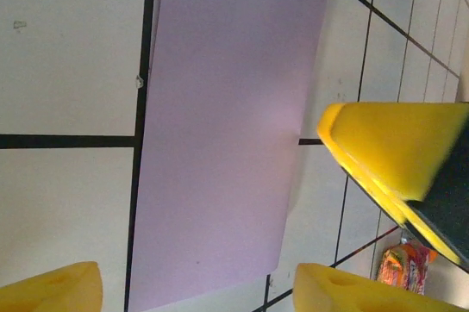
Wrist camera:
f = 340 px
pre-approach fingertip alignment for the lilac paper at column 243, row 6 ... right 0.021 m, up 0.064 m
the lilac paper forward distance from tips along the gripper's axis ... 0.097 m
